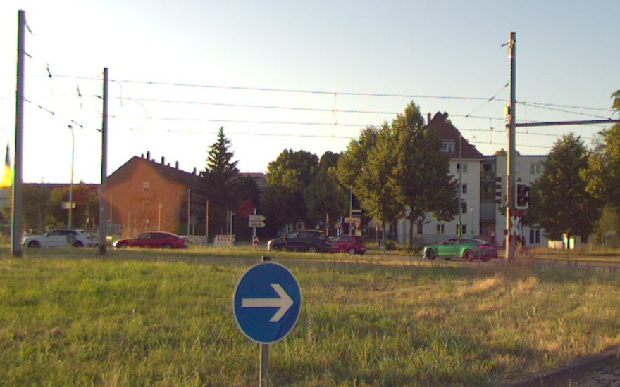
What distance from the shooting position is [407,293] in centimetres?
1199

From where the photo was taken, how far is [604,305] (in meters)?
10.7

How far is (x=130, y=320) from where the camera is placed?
288 inches

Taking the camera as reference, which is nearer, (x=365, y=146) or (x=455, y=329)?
(x=455, y=329)

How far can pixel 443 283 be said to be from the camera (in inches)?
540

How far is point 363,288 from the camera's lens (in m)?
13.1

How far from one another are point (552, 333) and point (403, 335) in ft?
6.23

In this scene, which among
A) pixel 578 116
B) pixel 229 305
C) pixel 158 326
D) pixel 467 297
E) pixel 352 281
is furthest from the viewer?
pixel 578 116

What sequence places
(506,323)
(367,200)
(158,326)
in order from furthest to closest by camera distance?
1. (367,200)
2. (506,323)
3. (158,326)

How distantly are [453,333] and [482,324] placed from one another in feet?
4.84

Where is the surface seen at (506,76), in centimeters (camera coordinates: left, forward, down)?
(-745, 2608, -427)

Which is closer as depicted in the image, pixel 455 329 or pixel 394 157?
pixel 455 329

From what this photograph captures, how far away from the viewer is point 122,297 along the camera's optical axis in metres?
9.61

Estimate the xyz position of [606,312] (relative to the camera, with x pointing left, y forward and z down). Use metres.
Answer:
(-4.39, 9.96, 1.68)

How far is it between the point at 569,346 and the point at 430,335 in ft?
4.95

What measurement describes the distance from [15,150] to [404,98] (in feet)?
130

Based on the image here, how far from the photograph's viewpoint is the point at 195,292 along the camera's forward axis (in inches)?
409

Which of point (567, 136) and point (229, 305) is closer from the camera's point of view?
point (229, 305)

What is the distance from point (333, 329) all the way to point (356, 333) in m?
0.30

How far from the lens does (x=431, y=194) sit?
5580cm

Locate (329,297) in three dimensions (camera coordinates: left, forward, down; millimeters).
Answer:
(-315, 10824, 1573)

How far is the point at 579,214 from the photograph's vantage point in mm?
58289

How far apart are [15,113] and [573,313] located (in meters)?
21.3
